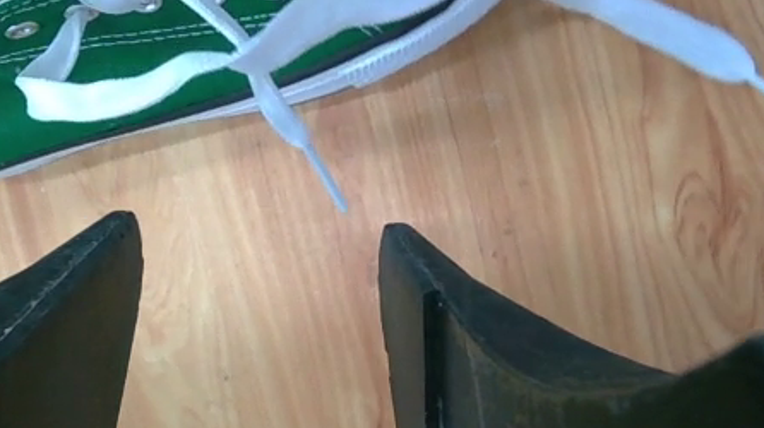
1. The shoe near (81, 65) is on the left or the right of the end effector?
left
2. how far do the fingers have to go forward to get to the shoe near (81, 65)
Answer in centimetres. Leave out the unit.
6.9
